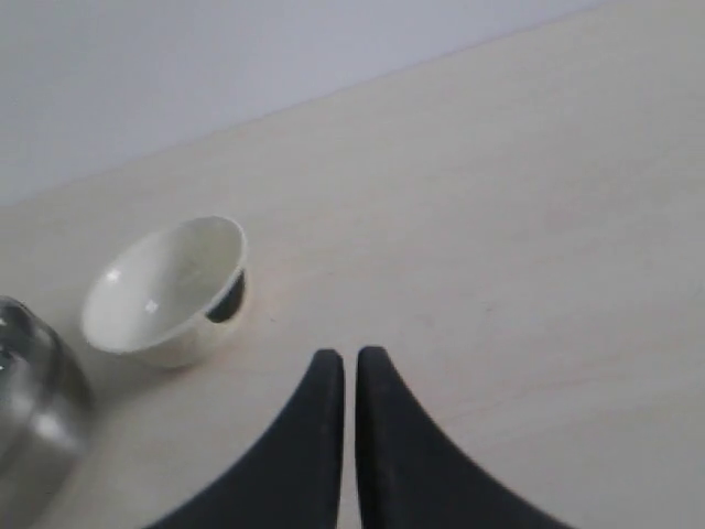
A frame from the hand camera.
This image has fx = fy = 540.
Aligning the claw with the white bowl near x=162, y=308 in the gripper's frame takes 0.144 m left and 0.125 m down.
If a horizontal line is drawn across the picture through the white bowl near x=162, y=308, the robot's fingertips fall below it.
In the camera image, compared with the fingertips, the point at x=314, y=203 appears higher.
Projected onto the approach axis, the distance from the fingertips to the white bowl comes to 0.283 m.
